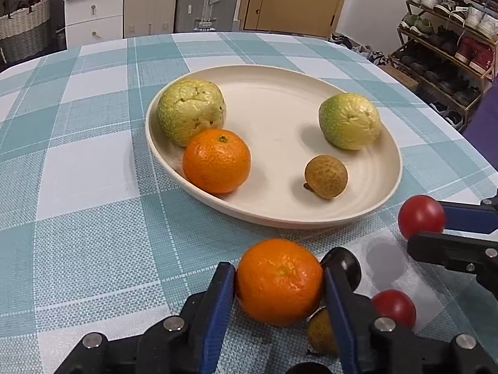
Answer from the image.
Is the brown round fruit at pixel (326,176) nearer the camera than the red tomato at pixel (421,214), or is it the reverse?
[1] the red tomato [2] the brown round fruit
[1] the red tomato
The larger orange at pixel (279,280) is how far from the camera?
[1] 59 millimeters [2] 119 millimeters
[2] 119 millimeters
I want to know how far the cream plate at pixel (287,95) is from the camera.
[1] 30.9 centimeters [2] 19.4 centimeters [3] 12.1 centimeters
[1] 30.9 centimeters
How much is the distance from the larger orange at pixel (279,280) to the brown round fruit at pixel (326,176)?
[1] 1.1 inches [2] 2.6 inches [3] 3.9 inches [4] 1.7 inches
[3] 3.9 inches
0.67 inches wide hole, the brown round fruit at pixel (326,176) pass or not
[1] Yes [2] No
[2] No
